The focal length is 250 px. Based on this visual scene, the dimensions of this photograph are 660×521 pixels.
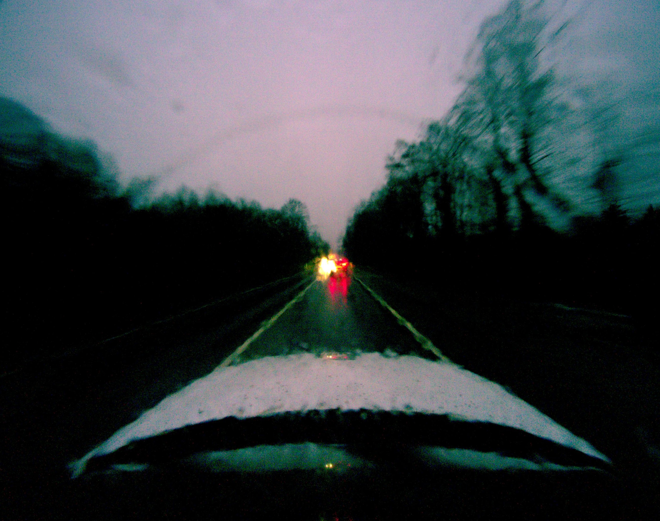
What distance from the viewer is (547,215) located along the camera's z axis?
12257 mm

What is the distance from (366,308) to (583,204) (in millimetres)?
13091

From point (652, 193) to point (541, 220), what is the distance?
19.2ft

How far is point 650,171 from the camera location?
42.7ft

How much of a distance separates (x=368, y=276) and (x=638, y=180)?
17.7 metres

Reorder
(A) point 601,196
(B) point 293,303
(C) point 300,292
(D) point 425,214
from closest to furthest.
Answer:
(B) point 293,303 → (C) point 300,292 → (A) point 601,196 → (D) point 425,214

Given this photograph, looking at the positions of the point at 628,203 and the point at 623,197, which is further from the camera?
the point at 623,197

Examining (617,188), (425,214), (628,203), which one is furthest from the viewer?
(425,214)

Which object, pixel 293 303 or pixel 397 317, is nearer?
pixel 397 317

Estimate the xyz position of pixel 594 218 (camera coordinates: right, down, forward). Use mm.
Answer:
(12516, -1937, 11901)

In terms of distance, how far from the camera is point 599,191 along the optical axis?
46.1ft

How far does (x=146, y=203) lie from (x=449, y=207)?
27.7 metres

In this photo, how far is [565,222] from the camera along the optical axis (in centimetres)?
1287

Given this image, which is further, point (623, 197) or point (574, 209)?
point (623, 197)

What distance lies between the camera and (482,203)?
1541 centimetres

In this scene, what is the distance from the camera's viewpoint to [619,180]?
13.8m

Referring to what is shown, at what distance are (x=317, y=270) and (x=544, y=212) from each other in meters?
17.1

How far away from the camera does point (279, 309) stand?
296 inches

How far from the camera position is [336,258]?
78.7ft

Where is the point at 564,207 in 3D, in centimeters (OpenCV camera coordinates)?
(1125, -250, 1210)

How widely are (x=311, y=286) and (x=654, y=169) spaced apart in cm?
1926

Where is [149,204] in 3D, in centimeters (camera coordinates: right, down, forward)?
(-1668, -484, 2224)

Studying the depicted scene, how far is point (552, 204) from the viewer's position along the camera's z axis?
12.5m
